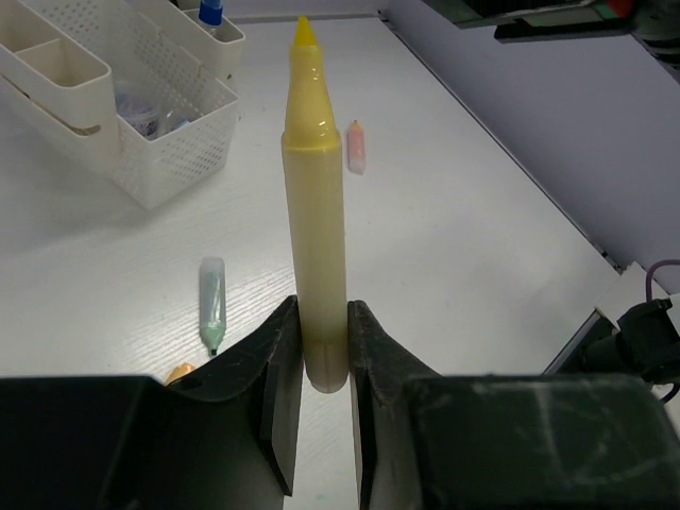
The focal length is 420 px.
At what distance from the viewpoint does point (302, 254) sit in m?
0.108

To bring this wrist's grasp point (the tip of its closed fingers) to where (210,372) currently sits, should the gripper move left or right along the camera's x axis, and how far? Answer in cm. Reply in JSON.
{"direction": "left", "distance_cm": 1.9}

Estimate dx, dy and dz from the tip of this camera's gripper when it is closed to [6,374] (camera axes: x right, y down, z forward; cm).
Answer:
(-25.4, 7.2, 16.9)

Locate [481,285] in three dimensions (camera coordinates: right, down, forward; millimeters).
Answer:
(190, 33, 569)

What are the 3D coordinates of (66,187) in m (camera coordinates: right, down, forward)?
(-0.279, -0.074, 0.415)

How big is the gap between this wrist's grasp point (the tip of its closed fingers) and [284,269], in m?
0.319

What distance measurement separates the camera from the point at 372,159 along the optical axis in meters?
0.618

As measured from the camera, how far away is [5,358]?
1.061ft

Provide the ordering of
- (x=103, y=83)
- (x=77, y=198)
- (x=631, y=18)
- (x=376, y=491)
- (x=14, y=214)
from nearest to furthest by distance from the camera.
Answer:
(x=376, y=491), (x=631, y=18), (x=103, y=83), (x=14, y=214), (x=77, y=198)

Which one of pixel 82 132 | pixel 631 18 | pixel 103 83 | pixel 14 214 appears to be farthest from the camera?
pixel 14 214

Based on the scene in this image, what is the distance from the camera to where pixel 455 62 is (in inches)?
33.49

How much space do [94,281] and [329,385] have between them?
0.380m

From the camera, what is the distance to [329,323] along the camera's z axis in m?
0.118

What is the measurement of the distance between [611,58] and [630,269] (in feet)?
1.159

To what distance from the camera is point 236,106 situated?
1.415 ft

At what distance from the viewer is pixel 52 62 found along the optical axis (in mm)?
337

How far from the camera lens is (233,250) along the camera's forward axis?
45.1cm

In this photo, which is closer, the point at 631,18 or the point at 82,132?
the point at 631,18

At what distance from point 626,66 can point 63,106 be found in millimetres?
765

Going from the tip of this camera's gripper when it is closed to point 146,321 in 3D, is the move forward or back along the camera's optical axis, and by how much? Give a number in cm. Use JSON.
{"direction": "forward", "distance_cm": 22.8}

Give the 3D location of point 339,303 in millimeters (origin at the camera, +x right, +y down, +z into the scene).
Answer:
(-1, 12, 118)

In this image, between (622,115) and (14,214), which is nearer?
(14,214)

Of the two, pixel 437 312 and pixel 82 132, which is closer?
pixel 82 132

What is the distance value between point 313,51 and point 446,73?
0.891m

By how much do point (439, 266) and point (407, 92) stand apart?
1.219 ft

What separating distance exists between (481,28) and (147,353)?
2.641 ft

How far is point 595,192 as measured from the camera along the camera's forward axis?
0.747 metres
